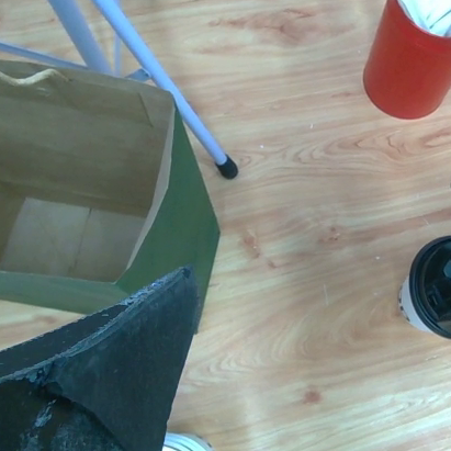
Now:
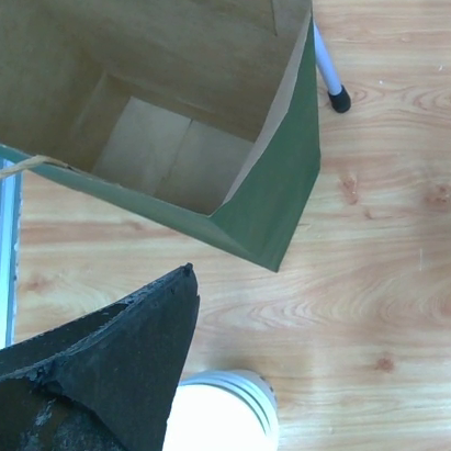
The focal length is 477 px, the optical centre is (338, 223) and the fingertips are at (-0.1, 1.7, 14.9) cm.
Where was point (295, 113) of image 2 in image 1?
[178, 186]
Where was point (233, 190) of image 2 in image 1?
[132, 258]
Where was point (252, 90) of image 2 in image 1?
[142, 173]
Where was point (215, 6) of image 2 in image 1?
[94, 110]
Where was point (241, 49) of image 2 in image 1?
[125, 141]
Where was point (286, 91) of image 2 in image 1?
[165, 169]
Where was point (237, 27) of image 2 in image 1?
[117, 124]
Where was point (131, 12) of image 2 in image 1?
[17, 124]
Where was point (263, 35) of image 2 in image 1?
[141, 127]
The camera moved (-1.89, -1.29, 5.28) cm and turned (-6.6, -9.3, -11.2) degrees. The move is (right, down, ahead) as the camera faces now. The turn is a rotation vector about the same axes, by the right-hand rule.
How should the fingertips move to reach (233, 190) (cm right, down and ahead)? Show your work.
Same point in image 1: (132, 258)
Lens distortion: small
Corrected for the turn = (132, 258) rotated by (6.6, 9.3, 11.2) degrees = (220, 172)
Disparity in y = 172 - 190 = -18 px
Pixels from centre = 172 - 223 = -51 px
Depth = (focal length * move down - pixels from centre * move ahead) / disparity = (477 * (-1.29) - (-51) * 5.28) / (-18) = (-615.33 - (-269.28)) / (-18) = -346.05 / (-18) = 19.2 cm
Right of the camera = (x - centre x) * depth / focal length = (233 - 338) * 19.2 / 477 = -4.2 cm
Down from the camera = (y - centre y) * depth / focal length = (190 - 223) * 19.2 / 477 = -1.3 cm
From the fingertips = (right, down, depth) - fingertips = (-4.2, -1.3, 19.2) - (-0.1, 1.7, 14.9) = (-4.1, -3.0, 4.3) cm
Would closing now pinch that exact spot? no
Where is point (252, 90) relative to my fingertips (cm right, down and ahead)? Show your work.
Same point in image 1: (142, 173)
Lens distortion: small, but there's too little parallax to triangulate reliably
Depth by eye ≈ 34.5 cm
Right of the camera = (x - centre x) * depth / focal length = (252 - 338) * 34.5 / 477 = -6.2 cm
Down from the camera = (y - centre y) * depth / focal length = (90 - 223) * 34.5 / 477 = -9.6 cm
From the fingertips = (right, down, depth) - fingertips = (-6.2, -9.6, 34.5) - (-0.1, 1.7, 14.9) = (-6.1, -11.3, 19.6) cm
Would closing now pinch that exact spot? no
